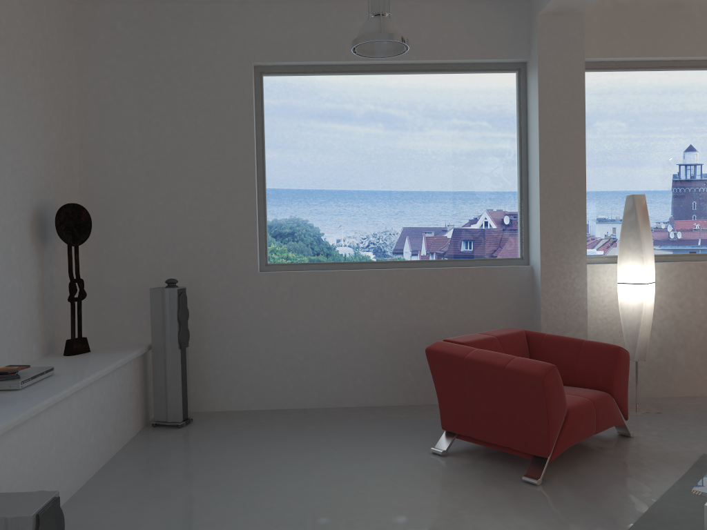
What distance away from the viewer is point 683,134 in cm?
552

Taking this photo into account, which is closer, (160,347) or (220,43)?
(160,347)

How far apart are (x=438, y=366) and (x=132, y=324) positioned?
2.73 metres

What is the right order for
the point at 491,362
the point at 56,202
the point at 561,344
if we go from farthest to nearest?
the point at 56,202 > the point at 561,344 > the point at 491,362

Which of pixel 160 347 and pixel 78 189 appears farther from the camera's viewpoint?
pixel 78 189

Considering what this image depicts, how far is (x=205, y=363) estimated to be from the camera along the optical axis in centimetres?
531

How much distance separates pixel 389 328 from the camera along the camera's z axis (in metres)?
5.35

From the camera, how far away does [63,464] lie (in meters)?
3.45

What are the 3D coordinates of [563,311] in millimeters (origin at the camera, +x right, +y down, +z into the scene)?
(1785, 396, 5200)

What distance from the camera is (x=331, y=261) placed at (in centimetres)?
545

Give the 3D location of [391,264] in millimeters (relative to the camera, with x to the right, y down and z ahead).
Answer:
(334, -3, 5439)

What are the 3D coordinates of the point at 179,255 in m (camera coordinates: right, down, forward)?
(-1.50, -0.08, 5.27)

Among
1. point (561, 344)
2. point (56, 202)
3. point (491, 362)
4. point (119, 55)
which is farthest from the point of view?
point (119, 55)

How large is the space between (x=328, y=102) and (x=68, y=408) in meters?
3.26

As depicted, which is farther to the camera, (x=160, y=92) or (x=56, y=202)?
(x=160, y=92)

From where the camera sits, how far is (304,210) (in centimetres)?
543

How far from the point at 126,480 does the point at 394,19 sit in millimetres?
4144

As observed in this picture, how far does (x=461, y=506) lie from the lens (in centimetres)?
329

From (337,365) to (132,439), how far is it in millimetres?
1755

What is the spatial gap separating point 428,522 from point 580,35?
13.4 feet

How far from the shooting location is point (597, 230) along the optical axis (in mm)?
5519

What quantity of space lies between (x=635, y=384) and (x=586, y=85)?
2.64 metres

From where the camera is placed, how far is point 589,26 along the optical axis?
210 inches
